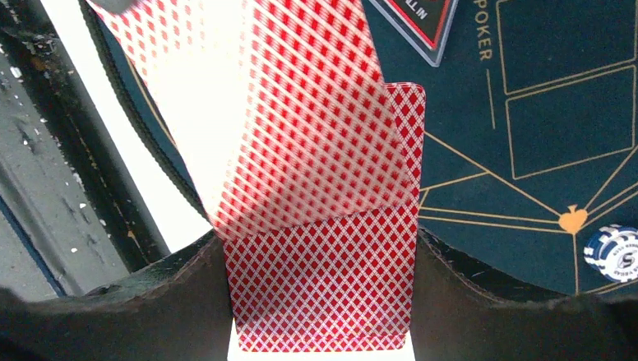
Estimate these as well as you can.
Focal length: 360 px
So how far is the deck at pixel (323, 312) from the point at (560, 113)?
Estimated: 22.8 cm.

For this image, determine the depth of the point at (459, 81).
Roughly 23.5 cm from the viewpoint.

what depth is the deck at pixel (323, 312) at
About 12.0 cm.

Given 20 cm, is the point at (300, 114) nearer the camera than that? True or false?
True.

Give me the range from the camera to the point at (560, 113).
Maybe 24.4 cm.

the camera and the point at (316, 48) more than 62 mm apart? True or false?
True.

